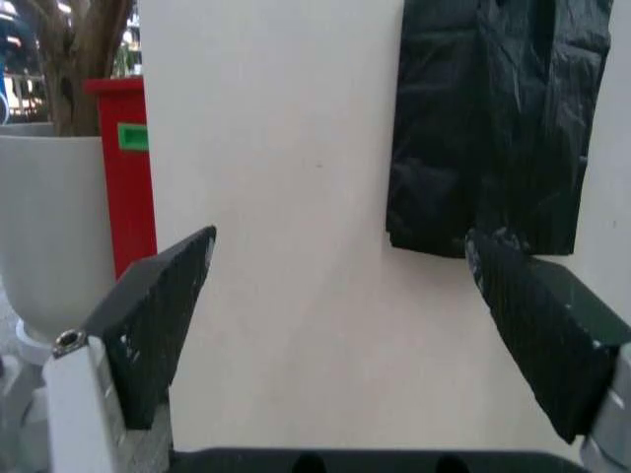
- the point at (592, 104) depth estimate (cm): 45.2
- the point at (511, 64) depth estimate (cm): 42.2
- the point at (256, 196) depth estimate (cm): 52.2
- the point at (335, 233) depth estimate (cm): 53.3
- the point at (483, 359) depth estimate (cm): 57.4
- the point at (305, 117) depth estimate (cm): 49.5
